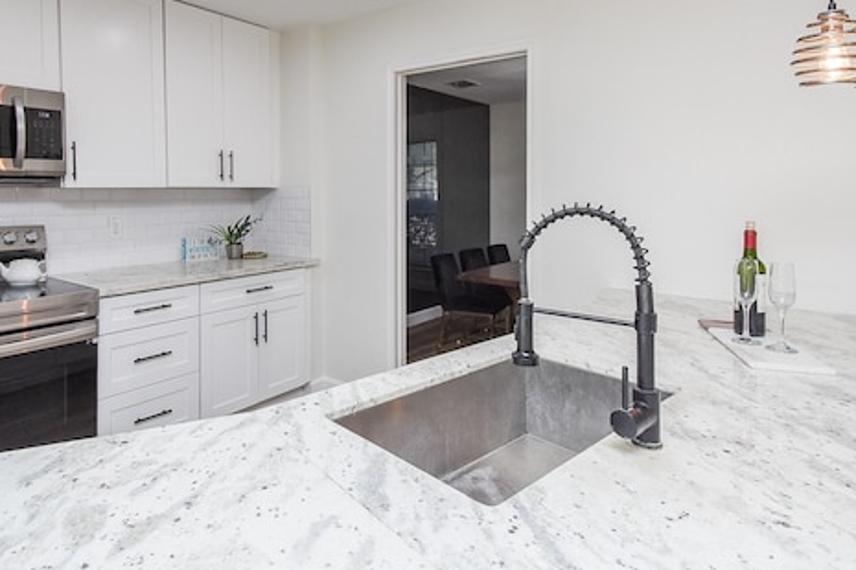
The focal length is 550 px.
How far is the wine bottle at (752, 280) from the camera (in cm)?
156.7
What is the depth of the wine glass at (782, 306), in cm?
146.9
